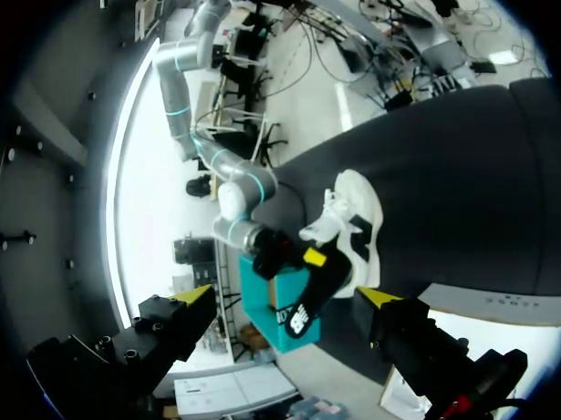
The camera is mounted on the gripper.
Q: Estimate, in the real 3D scene, the distance from point <264, 352> to point <294, 257>. In inches, please.
A: 125.1 inches
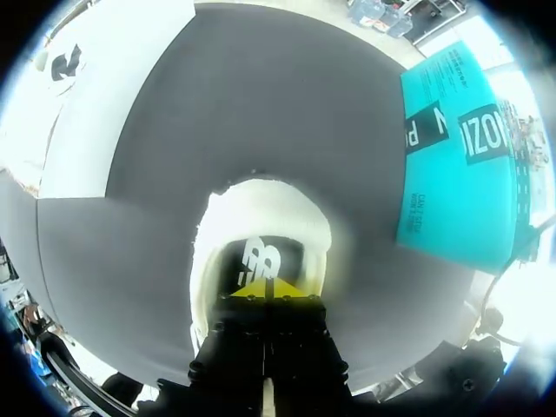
Q: Estimate, in the real 3D scene, the distance from point <243, 180> to point <308, 102>. In inches, please.
A: 4.3 inches
